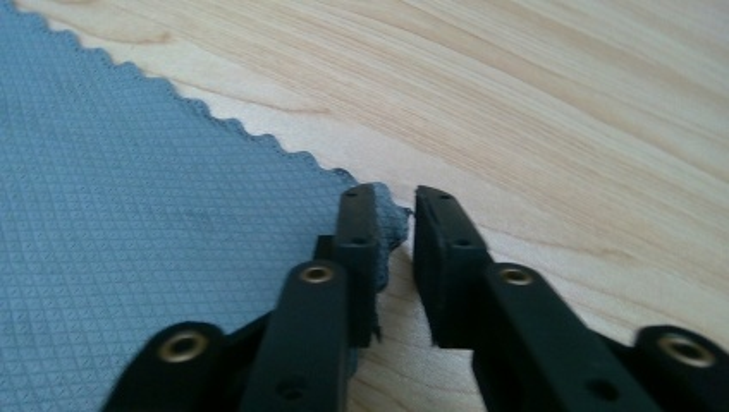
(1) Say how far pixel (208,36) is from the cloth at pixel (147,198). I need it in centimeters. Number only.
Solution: 7.6
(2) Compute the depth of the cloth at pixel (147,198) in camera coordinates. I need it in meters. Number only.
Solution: 0.093
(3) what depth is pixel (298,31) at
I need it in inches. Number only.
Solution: 5.7
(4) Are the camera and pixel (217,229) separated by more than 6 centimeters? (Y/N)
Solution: Y
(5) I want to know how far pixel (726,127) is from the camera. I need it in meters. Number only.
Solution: 0.159
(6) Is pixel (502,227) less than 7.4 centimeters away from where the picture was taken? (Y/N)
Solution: N
